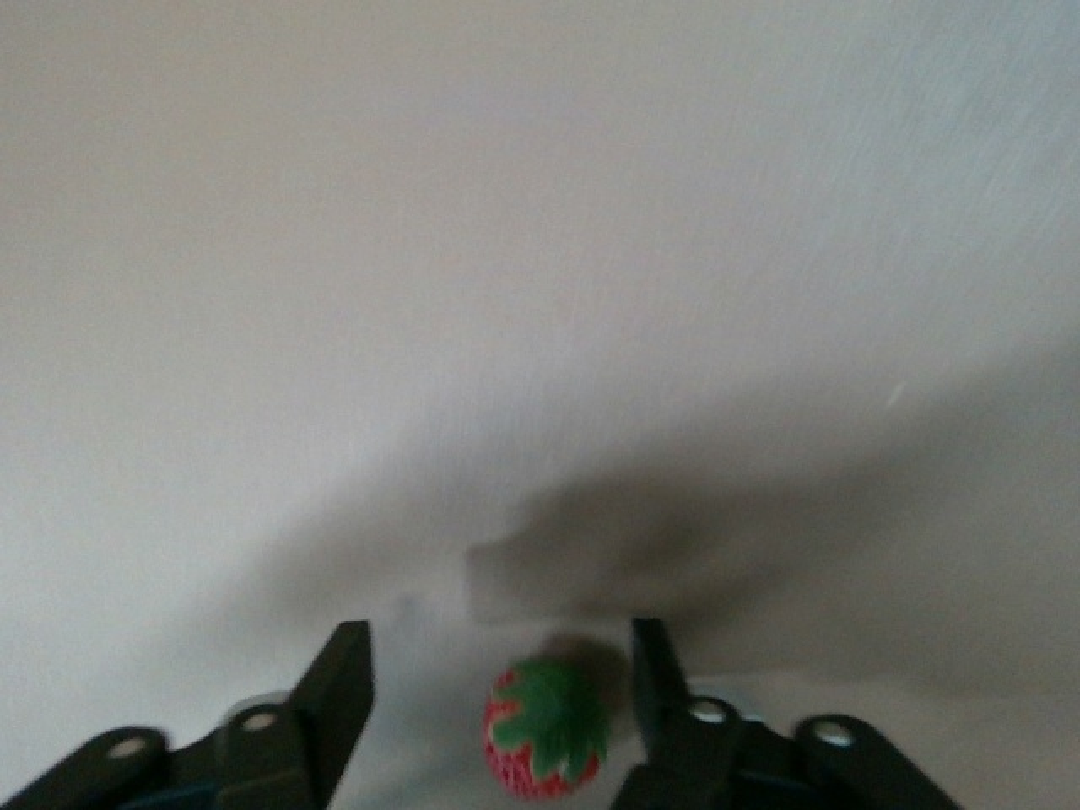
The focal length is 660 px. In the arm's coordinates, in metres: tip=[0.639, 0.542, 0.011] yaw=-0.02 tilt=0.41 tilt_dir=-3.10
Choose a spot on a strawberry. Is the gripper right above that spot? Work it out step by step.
Strawberry: pixel (545, 718)
Going straight down, the gripper lands at: (509, 637)
Gap right in the image ≈ 0.017 m
Gap up in the image ≈ -0.009 m
Image right, in the arm's axes = (cos(yaw), sin(yaw)) = (cos(-0.02), sin(-0.02)) = (1.000, -0.020)
Image up, in the arm's axes = (-sin(yaw), cos(yaw)) = (0.020, 1.000)
Move = gap right × image right + gap up × image up = 0.017 × (1.000, -0.020) + (-0.009) × (0.020, 1.000) = (0.017, -0.009) m
New position = tip + move = (0.639, 0.542) + (0.017, -0.009) = (0.656, 0.533) m
Length of the move = √(0.017² + (-0.009)²) = 0.019 m
Lined up (within 0.02 m)? 0.019 < 0.02, so yes
